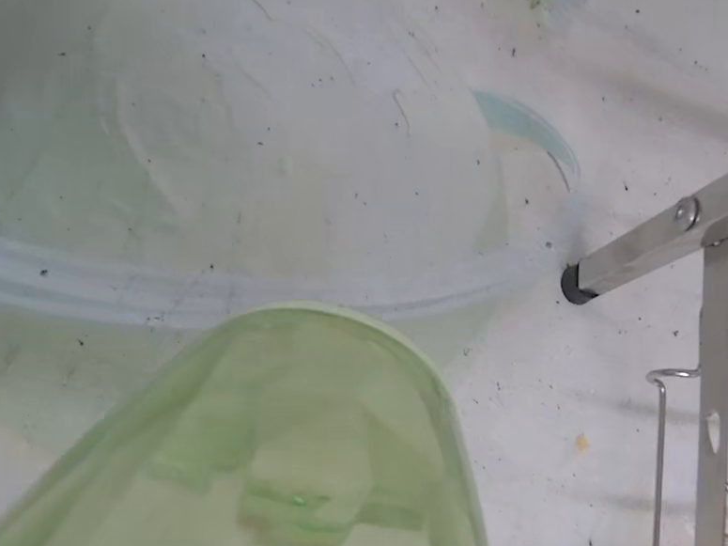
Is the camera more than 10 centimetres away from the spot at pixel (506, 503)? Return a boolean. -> True
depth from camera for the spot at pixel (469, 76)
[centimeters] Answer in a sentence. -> That's 27 centimetres.
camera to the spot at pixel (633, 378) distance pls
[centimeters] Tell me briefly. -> Roughly 26 centimetres.
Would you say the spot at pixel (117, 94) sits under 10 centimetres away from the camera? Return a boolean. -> False
